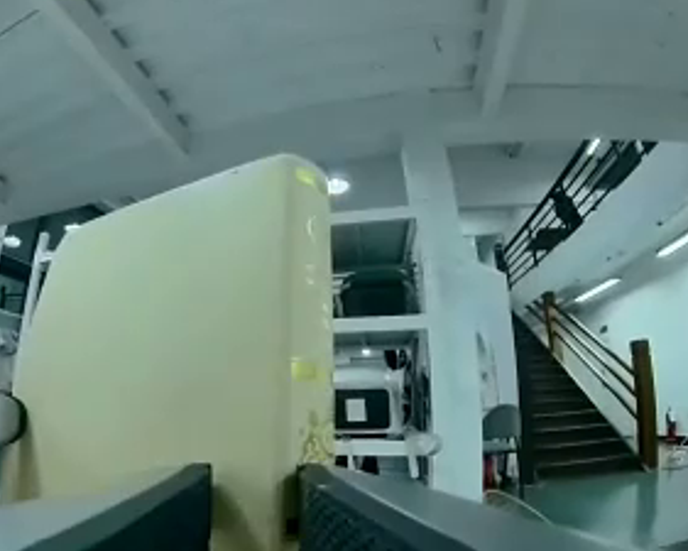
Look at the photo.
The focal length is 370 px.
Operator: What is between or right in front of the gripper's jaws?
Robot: A large, pale yellow, rounded object
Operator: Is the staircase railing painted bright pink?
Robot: No, it isn't.
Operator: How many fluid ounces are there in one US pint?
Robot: There are 16 US fluid ounces in one US pint.
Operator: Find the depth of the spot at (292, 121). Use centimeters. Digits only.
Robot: 226
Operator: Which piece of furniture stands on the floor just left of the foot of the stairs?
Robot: A chair
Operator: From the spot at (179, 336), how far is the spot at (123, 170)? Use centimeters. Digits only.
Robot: 282
